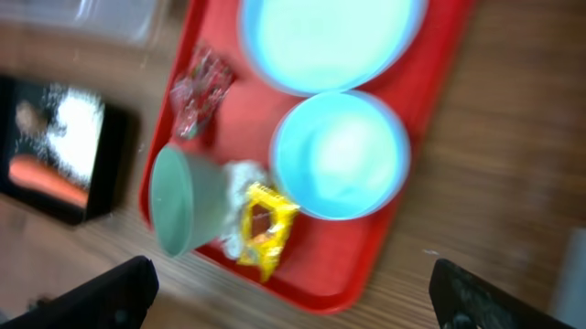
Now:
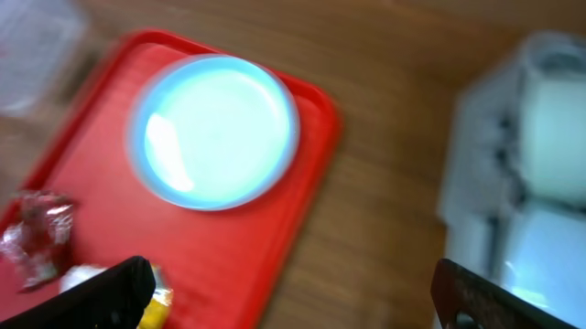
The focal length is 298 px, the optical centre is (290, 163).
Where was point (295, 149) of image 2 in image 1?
[420, 14]
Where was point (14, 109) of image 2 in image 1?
[138, 38]
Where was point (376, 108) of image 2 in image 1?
out of view
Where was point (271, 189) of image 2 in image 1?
[397, 65]
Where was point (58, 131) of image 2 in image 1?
[176, 49]
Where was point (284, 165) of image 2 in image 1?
[410, 35]
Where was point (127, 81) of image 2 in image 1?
out of view
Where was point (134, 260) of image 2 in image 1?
on the gripper
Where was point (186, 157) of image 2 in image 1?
[299, 48]
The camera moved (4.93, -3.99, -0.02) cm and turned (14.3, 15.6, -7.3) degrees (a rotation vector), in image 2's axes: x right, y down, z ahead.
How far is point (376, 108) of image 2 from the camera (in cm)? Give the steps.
In image 1: out of view, so can't triangulate
Depth ≈ 35.9 cm
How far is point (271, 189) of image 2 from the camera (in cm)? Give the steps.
In image 1: (397, 65)
Lens distortion: small
Without the rotation = (397, 65) rotated by (-14.3, -15.6, 7.3) degrees = (315, 154)
Shift in x = 315 - 271 = 44 px
Pixels from centre = 315 - 290 = 25 px
Depth = (focal length × move right - pixels from centre × move ahead) / shift = (298 × 4.93 - 25 × (-0.02)) / 44 = (1469.14 - (-0.5)) / 44 = 1469.64 / 44 = 33.4 cm
